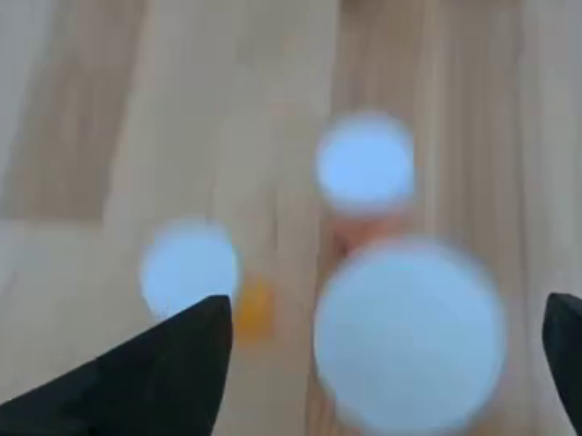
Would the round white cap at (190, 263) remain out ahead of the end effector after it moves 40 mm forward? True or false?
False
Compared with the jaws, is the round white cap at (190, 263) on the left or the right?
Left
